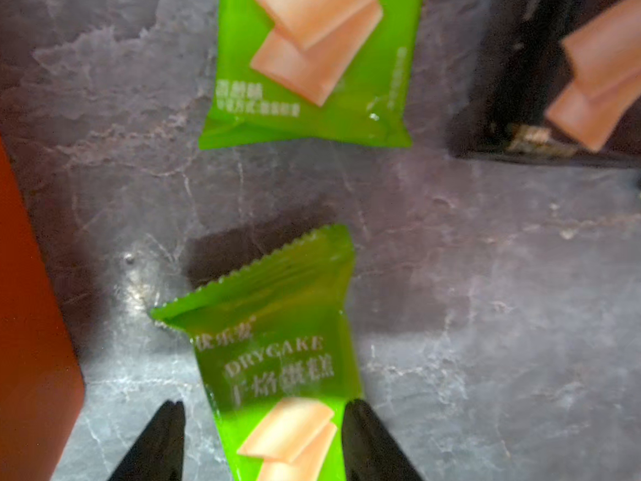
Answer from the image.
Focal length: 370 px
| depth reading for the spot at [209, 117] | 8 centimeters |
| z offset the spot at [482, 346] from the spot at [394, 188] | 3 centimeters |
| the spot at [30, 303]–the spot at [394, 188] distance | 10 centimeters |
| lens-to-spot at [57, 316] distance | 10 centimeters |
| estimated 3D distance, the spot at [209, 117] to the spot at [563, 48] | 8 centimeters |
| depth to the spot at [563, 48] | 9 centimeters |
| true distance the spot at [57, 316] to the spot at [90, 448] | 5 centimeters |
